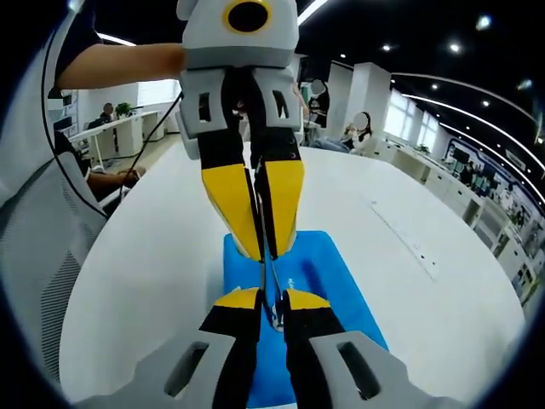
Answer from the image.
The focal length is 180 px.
i need the depth for the spot at (254, 132)
Give it in cm.
10.0 cm
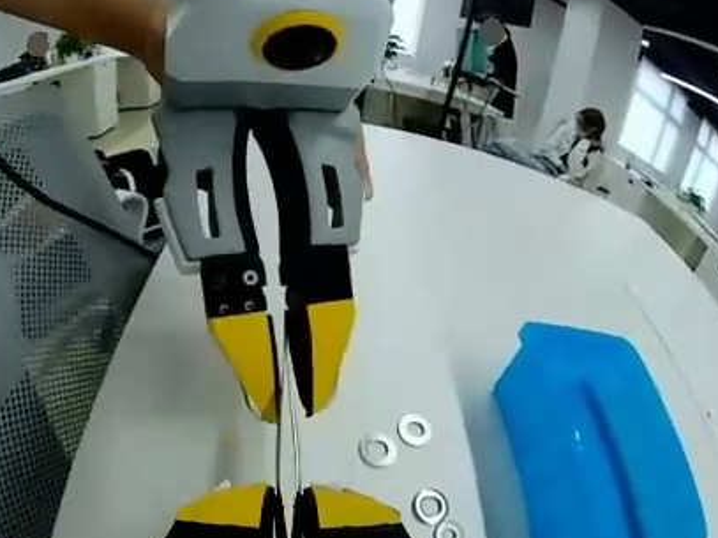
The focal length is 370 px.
i need the depth for the spot at (97, 196)
Give it in cm.
20.8 cm
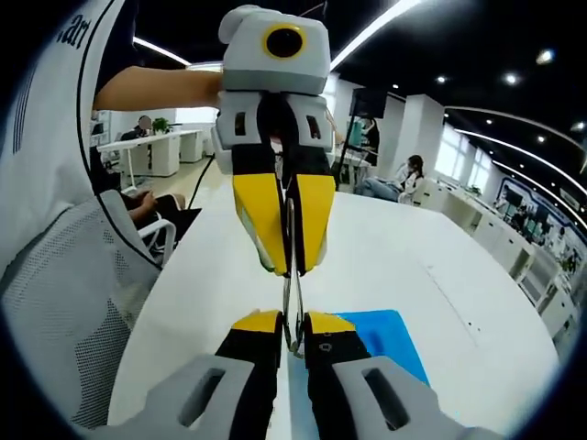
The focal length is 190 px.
i need the depth for the spot at (138, 156)
Give it in cm.
251.5 cm
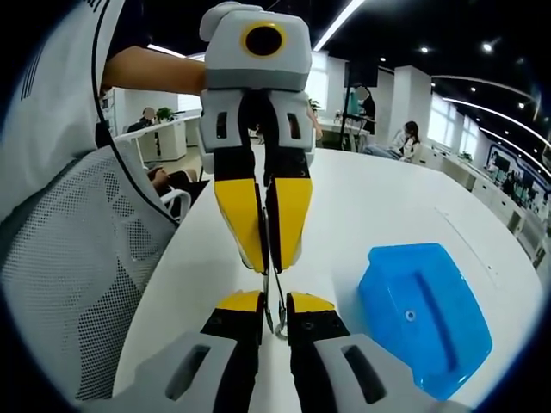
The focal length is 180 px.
i need the depth for the spot at (263, 244)
Give it in cm.
8.9 cm
